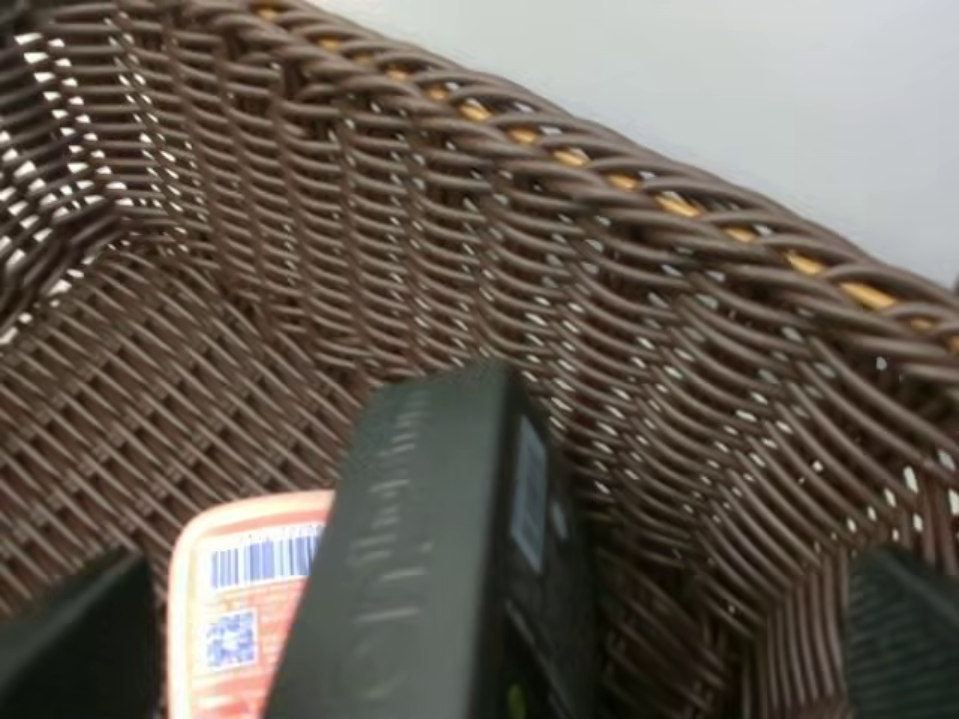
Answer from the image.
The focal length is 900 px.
Input: How far do the fingertips need to slide left or right to match up with the basket at x=630, y=298 (metres)? Digits only. Count left as positive.
Output: -0.026
Input: How far do the fingertips need to slide left or right to match up with the pink bottle at x=239, y=590 (metres)? Digits only. Count left as positive.
Output: 0.053
Input: How much up or down, in gripper terms, separates the jaws' aim from the basket at x=630, y=298 (metres)? Digits only. Use signs: + is up.
Output: 0.018
